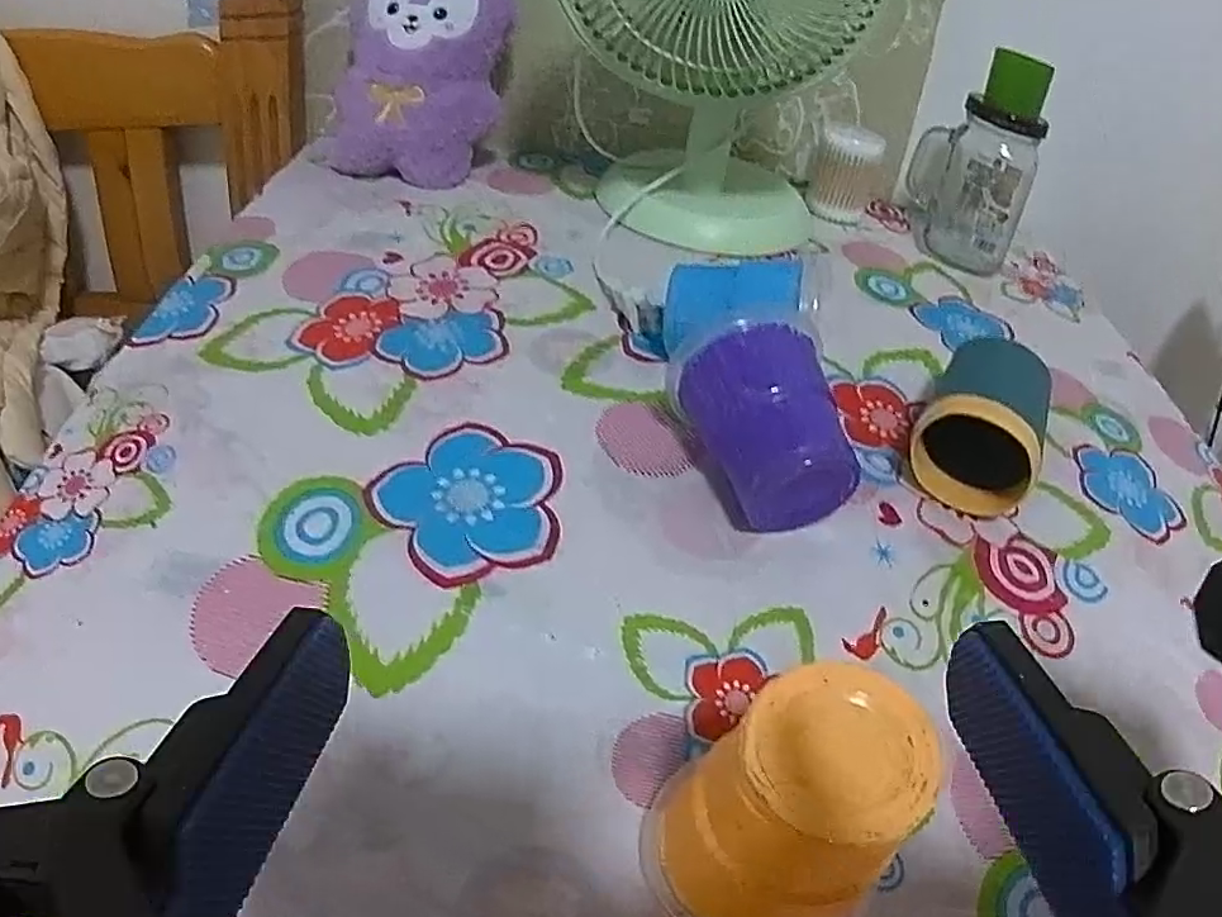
Teleop here, how wide is the purple cup so I can set the jaws, in centimetres? Return JSON. -> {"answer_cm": 5.9}
Measure longest side of the purple cup. (Unit: centimetres) Return JSON. -> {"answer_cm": 9.5}
Which sits in front relative to the camera, the purple plush toy or the purple cup? Return JSON. -> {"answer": "purple cup"}
What's the z-distance of the green lid from the camera, in centimetres? Return JSON. -> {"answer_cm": 53.1}
